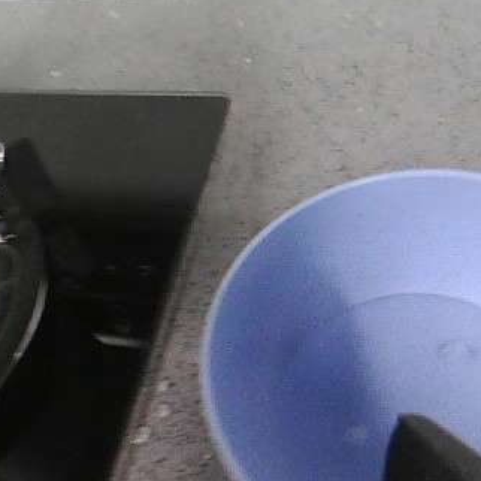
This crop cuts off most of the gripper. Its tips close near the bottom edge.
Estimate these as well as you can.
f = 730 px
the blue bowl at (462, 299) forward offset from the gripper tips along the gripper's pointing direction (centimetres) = 17.6
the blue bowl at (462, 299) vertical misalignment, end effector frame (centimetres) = 4.3 down
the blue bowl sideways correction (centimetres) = 11.7 right
